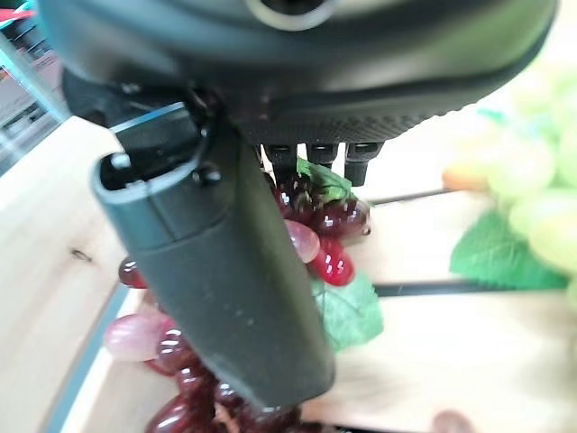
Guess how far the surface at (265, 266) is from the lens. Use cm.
approx. 6.3 cm

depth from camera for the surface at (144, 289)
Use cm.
approx. 15.0 cm

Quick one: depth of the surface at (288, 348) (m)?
approx. 0.074 m

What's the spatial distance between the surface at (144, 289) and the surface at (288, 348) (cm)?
approx. 11.0 cm

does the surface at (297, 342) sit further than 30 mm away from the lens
yes

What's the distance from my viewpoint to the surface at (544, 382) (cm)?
approx. 10.6 cm

